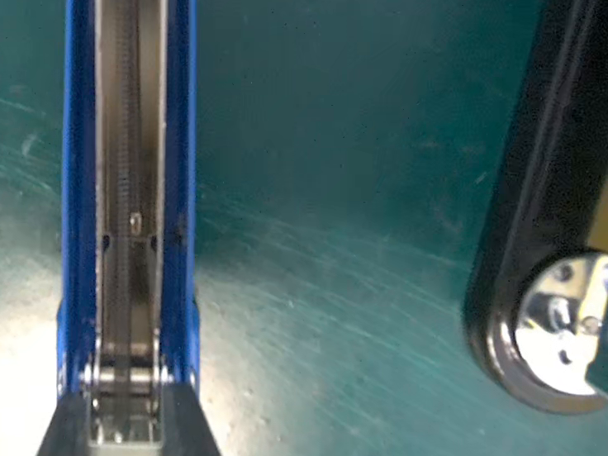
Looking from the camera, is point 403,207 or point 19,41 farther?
point 403,207

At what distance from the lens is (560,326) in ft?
0.482

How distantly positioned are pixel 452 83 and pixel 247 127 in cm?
4.5

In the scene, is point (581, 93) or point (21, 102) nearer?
point (21, 102)

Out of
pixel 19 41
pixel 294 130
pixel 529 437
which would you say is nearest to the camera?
pixel 19 41

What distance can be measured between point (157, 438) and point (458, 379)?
0.277 ft

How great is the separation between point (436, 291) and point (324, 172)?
0.119 feet

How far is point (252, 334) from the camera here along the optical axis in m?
0.140

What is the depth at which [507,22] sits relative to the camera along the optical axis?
5.35 inches

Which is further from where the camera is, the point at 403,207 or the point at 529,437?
the point at 529,437

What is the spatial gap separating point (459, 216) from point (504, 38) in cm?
3.8

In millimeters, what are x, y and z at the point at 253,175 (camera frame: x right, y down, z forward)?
(-11, -11, 130)

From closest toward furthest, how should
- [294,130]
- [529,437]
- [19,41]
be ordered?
[19,41], [294,130], [529,437]

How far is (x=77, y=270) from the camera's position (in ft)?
0.296

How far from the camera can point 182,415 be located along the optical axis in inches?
3.50

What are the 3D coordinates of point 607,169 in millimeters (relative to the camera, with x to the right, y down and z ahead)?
(59, -14, 143)

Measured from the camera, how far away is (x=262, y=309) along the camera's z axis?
0.139m

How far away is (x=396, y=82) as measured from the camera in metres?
0.133

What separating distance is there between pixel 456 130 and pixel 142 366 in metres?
0.085

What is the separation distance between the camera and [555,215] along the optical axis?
0.468ft

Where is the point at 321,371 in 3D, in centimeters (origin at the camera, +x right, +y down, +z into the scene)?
(0.2, 3.0, 14.7)

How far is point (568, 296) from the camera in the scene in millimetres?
146
